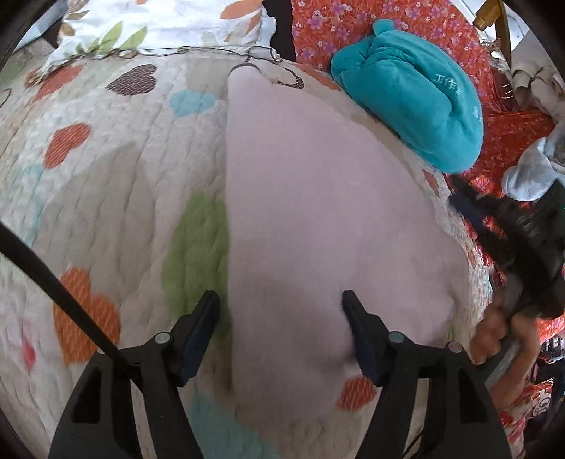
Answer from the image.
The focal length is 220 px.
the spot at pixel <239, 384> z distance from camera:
100mm
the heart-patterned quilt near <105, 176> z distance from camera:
122mm
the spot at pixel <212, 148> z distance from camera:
163mm
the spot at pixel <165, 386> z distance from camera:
49mm
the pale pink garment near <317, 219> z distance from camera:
148mm
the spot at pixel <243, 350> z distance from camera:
107mm
